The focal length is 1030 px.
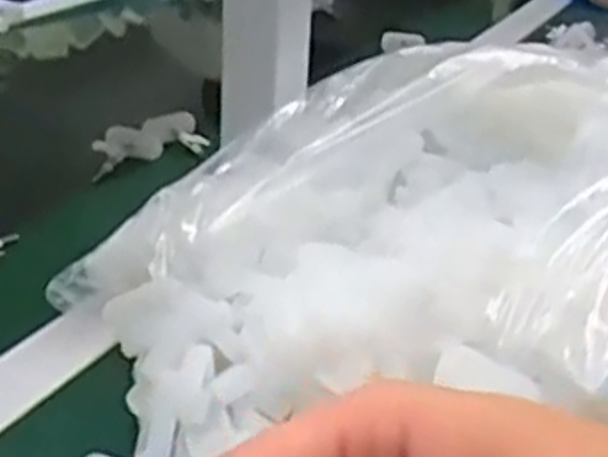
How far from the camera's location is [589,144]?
21.44 inches

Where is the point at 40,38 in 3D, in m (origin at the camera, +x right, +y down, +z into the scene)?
(-0.300, -0.217, 1.184)

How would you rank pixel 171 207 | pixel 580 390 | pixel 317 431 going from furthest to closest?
1. pixel 171 207
2. pixel 580 390
3. pixel 317 431

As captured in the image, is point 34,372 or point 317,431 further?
point 34,372

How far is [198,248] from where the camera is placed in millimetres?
507

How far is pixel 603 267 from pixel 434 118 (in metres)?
0.193

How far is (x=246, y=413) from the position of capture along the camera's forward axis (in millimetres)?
431

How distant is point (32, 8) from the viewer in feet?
3.271

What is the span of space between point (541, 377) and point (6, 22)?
0.722 meters

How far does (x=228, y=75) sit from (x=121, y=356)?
0.196 meters

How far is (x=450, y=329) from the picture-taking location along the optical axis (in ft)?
1.424

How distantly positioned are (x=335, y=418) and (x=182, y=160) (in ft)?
1.829

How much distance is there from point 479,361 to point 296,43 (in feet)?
0.875

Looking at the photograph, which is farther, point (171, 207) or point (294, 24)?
point (294, 24)

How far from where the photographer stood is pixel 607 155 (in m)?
0.532

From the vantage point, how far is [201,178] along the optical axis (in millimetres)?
562

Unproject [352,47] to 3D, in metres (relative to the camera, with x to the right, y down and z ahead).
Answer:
(0.052, -0.194, 1.091)

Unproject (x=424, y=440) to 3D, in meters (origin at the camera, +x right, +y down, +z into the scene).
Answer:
(0.026, 0.045, 0.219)

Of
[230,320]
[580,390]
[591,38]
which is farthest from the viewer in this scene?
[591,38]

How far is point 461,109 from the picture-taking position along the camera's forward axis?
0.598 m

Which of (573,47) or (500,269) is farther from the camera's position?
(573,47)

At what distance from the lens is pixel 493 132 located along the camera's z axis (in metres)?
0.603
